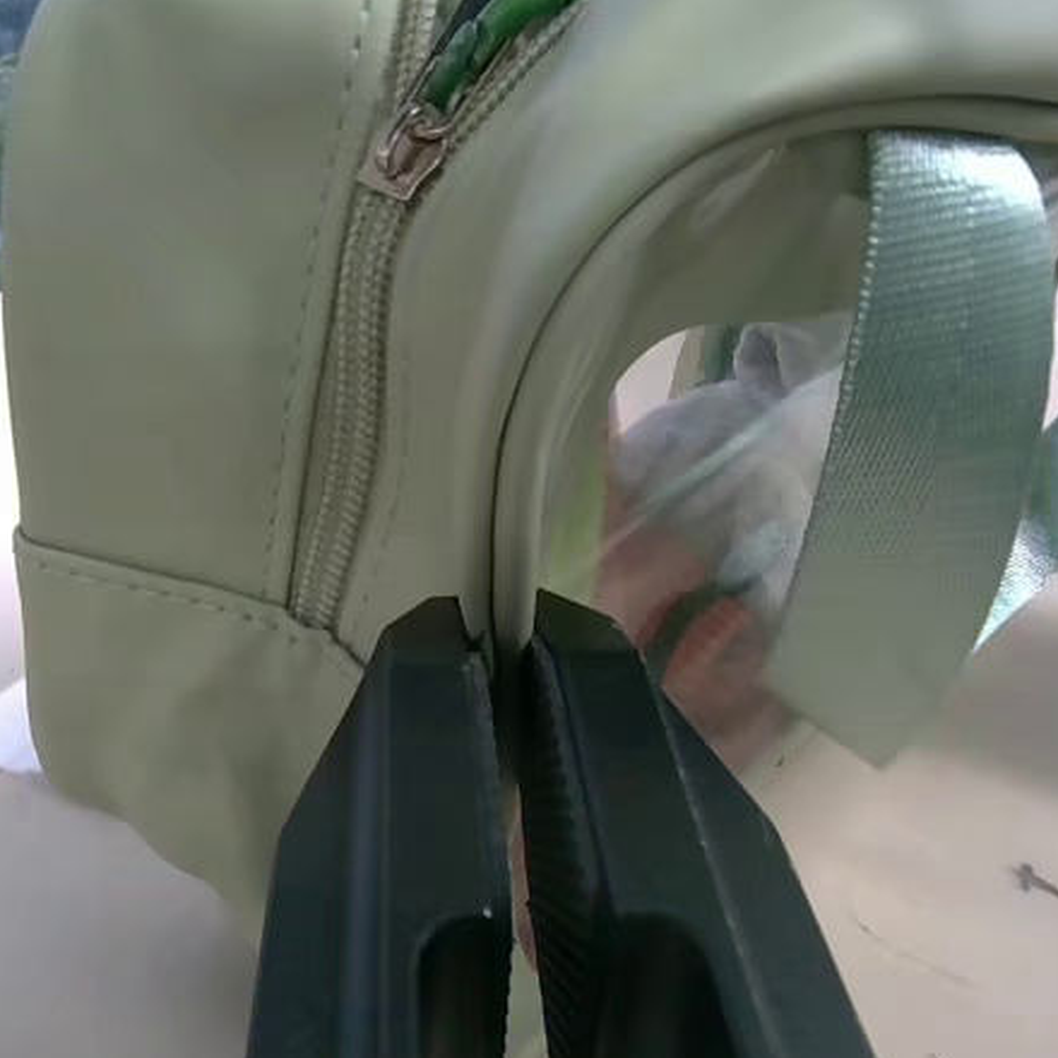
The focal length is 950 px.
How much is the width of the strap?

0.017m

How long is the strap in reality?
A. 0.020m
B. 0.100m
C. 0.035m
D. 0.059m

D

